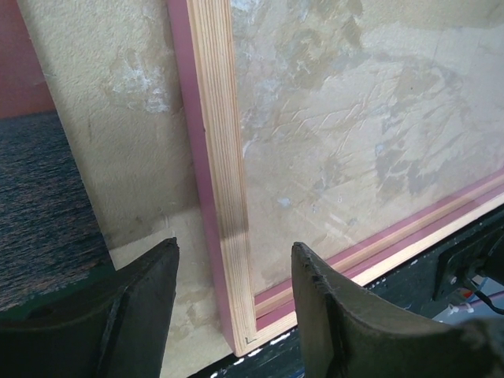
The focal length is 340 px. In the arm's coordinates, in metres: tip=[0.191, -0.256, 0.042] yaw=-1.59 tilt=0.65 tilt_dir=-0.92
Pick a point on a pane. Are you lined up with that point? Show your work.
Pane: at (383, 84)
Where the gripper would land if it went straight down: (224, 236)
Offset right in the picture ≈ 0.113 m
Offset up in the picture ≈ 0.058 m
Picture right, in the arm's axes = (cos(yaw), sin(yaw)) = (cos(-1.59), sin(-1.59)) = (-0.019, -1.000)
Picture up, in the arm's axes = (-sin(yaw), cos(yaw)) = (1.000, -0.019)
Move = offset right × picture right + offset up × picture up = 0.113 × (-0.019, -1.000) + 0.058 × (1.000, -0.019) = (0.056, -0.114) m
Goal = tip + move = (0.191, -0.256) + (0.056, -0.114) = (0.247, -0.370) m
Length of the move = √(0.056² + (-0.114)²) = 0.127 m
Lined up (within 0.02 m)? 0.127 ≥ 0.02, so no
